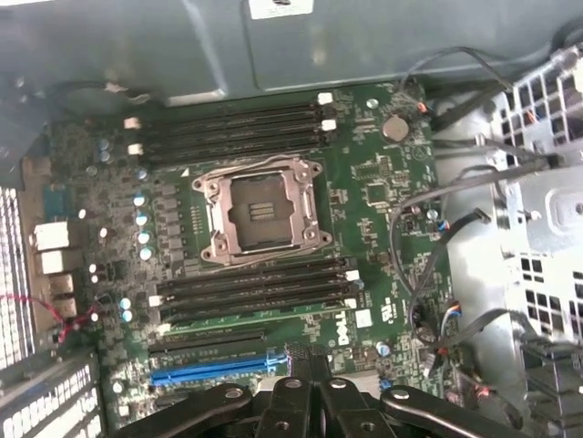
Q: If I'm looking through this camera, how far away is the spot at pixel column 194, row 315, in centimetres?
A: 27.8
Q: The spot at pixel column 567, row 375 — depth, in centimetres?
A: 21.3
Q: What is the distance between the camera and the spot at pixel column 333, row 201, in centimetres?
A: 28.7
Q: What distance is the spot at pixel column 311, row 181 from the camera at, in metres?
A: 0.282
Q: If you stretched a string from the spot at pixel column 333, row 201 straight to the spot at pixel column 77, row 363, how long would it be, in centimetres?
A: 22.3
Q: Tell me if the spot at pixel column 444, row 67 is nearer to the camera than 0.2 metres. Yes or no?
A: no
